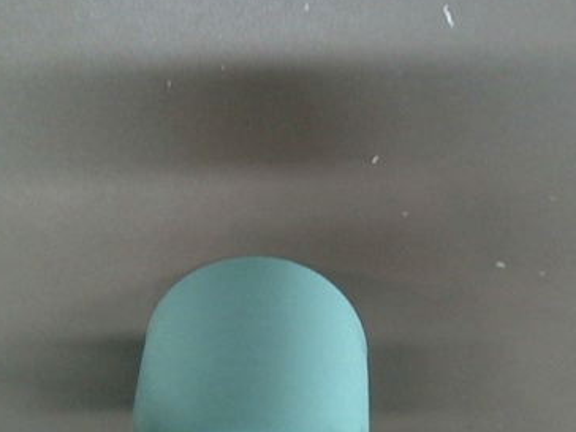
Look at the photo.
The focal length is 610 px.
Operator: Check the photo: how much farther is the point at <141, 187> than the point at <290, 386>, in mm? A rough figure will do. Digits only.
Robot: 46
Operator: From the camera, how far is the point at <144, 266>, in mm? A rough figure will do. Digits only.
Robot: 198
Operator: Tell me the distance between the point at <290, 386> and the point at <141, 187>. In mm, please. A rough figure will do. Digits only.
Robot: 81
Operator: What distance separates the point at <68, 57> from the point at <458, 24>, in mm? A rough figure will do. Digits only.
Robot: 112
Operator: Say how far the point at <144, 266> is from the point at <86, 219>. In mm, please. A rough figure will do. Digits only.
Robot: 24
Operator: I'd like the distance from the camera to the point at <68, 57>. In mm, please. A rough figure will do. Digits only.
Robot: 177
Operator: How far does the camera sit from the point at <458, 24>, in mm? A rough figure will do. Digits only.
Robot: 177
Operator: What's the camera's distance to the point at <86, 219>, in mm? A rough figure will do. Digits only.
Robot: 192
